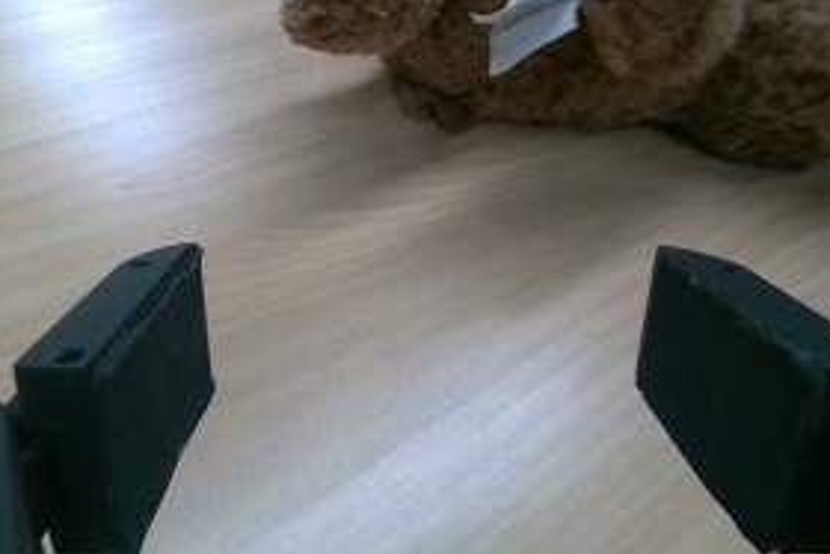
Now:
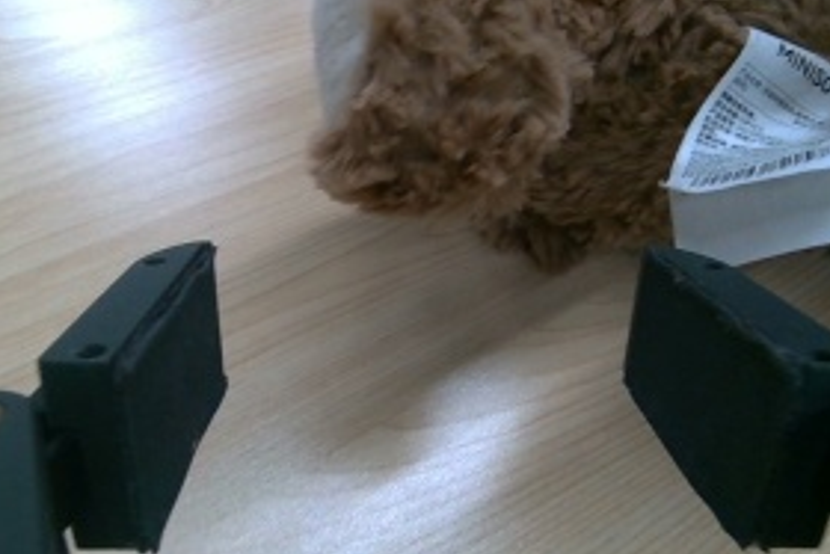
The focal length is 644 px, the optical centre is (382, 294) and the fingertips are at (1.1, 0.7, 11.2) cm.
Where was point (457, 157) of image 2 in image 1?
[358, 0]
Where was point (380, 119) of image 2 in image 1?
out of view
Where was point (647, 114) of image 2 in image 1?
[491, 3]
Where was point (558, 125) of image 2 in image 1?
out of view
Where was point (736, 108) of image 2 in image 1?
out of view
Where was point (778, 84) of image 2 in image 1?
out of view
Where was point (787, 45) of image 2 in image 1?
out of view
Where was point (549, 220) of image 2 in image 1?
[446, 92]
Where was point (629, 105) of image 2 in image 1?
out of view
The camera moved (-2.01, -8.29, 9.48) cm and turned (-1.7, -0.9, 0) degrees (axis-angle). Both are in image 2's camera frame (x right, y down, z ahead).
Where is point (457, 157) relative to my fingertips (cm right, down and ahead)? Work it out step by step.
Same point in image 1: (358, 0)
Lens distortion: small
Without the rotation = (358, 0) rotated by (1.7, 0.9, 0) degrees = (368, -23)
Shift in y = -23 - 157 = -180 px
Pixels from centre = -23 - 294 = -317 px
Depth = (focal length · move down - pixels from centre · move ahead) / shift = (644 · (-8.29) - (-317) · 9.48) / (-180) = (-5338.76 - (-3005.16)) / (-180) = -2333.6 / (-180) = 13.0 cm
Right of the camera = (x - centre x) · depth / focal length = (457 - 382) · 13.0 / 644 = 1.5 cm
Down from the camera = (y - centre y) · depth / focal length = (157 - 294) · 13.0 / 644 = -2.8 cm
Offset = (right, down, depth) - fingertips = (1.5, -2.8, 13.0) - (1.1, 0.7, 11.2) = (0.4, -3.5, 1.8) cm
If I closed now, would that point be between the fingertips? no
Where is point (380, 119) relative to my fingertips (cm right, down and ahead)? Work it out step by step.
Same point in image 1: out of view, so can't triangulate
Depth ≈ 12.4 cm
Right of the camera = (x - centre x) · depth / focal length = (380 - 382) · 12.4 / 644 = 0.0 cm
Down from the camera = (y - centre y) · depth / focal length = (119 - 294) · 12.4 / 644 = -3.4 cm
Offset = (right, down, depth) - fingertips = (0.0, -3.4, 12.4) - (1.1, 0.7, 11.2) = (-1.1, -4.1, 1.2) cm
If I closed now, would that point be between the fingertips? no
